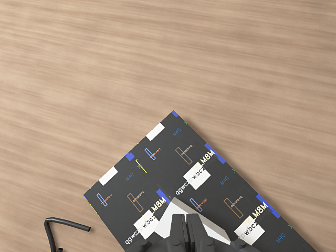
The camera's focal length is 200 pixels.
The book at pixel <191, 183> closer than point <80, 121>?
Yes.

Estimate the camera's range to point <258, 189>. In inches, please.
8.4in or so.

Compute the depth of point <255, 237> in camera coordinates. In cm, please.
19.2cm, roughly.

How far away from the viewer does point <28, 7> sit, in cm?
Depth: 30.7cm.

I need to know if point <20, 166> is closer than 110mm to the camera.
No.

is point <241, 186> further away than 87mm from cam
Yes.

